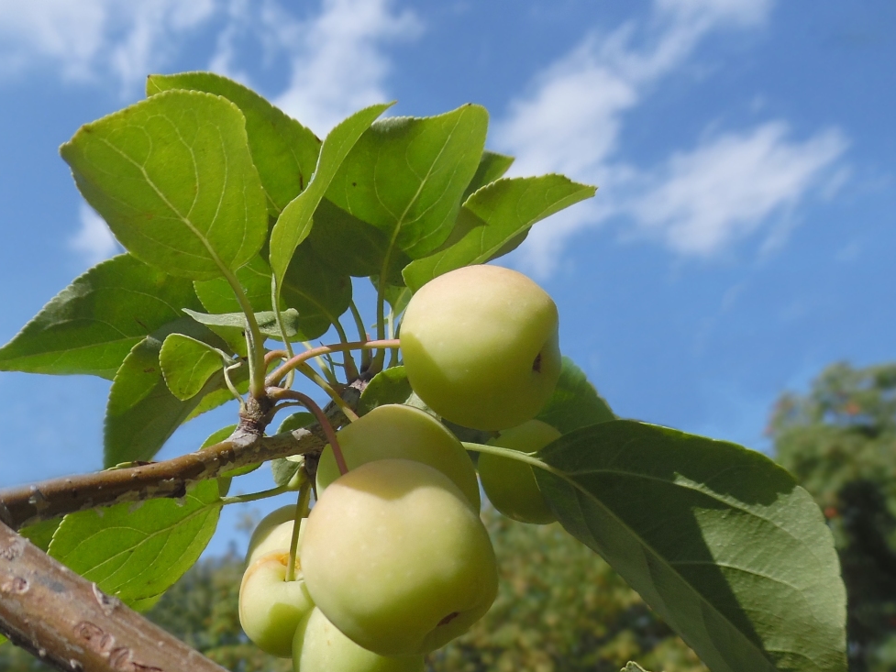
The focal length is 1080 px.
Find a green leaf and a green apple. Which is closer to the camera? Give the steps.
Green leaf: pixel (713, 555), depth ≈ 23.7 cm
Green apple: pixel (399, 557), depth ≈ 20.4 cm
Compare the depths: 20.4 < 23.7
Answer: green apple
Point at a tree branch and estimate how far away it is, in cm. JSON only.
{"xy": [160, 473], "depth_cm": 21.5}
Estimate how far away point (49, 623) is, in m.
0.183
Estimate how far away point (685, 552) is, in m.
0.240
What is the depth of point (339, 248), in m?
0.277
